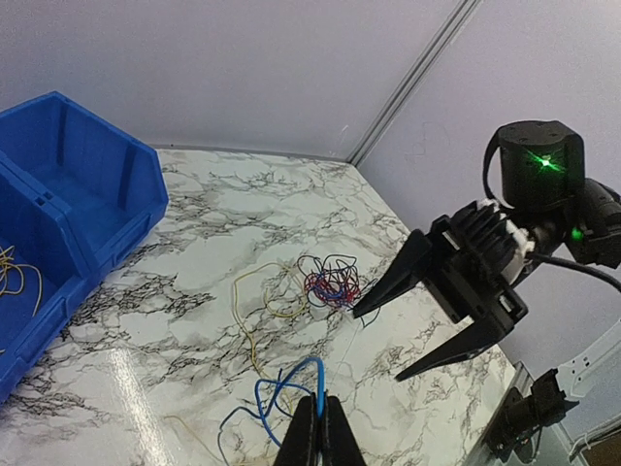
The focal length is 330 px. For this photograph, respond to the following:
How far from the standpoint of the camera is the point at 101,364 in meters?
0.263

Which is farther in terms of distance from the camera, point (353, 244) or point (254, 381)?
point (353, 244)

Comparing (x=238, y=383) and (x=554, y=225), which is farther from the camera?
(x=238, y=383)

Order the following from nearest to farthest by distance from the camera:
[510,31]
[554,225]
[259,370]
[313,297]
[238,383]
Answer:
[554,225] → [238,383] → [259,370] → [313,297] → [510,31]

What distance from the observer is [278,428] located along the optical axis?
31.4 centimetres

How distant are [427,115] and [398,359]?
63.1 cm

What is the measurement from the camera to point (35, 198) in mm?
220

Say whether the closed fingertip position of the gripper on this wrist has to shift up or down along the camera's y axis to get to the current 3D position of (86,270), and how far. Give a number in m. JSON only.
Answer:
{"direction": "up", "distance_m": 0.023}

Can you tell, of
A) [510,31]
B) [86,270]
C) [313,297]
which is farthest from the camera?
[510,31]

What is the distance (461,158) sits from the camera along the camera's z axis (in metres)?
0.745

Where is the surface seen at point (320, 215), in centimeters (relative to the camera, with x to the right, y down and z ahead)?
(0.8, -4.8, 64.5)

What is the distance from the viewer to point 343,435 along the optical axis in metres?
0.068

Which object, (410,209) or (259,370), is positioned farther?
(410,209)

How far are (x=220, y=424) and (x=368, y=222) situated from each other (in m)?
0.537

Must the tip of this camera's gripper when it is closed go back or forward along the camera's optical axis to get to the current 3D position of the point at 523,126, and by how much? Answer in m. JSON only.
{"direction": "forward", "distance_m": 0.134}

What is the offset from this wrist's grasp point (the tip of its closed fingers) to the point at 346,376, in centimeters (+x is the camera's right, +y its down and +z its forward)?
(3.9, 12.9, 31.6)

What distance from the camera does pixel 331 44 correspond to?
1.924ft

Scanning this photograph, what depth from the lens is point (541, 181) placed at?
0.681 feet

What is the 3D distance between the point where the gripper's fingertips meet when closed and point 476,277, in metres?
0.175

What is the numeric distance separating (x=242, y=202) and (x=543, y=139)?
0.463 meters

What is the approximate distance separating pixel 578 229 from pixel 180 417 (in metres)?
0.413

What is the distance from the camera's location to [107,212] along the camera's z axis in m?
0.384

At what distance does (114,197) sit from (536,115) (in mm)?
834

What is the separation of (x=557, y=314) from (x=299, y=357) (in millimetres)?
611

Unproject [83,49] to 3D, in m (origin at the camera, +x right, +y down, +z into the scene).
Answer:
(-0.342, -0.278, 0.341)

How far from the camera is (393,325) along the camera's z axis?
0.526m

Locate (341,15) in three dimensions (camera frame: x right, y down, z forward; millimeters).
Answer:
(48, -439, 537)
